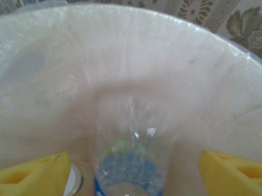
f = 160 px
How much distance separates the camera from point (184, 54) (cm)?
Roughly 14.8 cm from the viewpoint.
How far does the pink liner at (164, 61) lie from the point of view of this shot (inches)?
The depth is 6.4 in.
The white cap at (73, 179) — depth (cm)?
Estimated at 18.5 cm.
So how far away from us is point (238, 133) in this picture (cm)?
Somewhere near 15.2 cm.
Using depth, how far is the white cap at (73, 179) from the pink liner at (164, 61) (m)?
About 0.168 m.
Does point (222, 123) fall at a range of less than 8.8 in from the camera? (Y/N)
Y
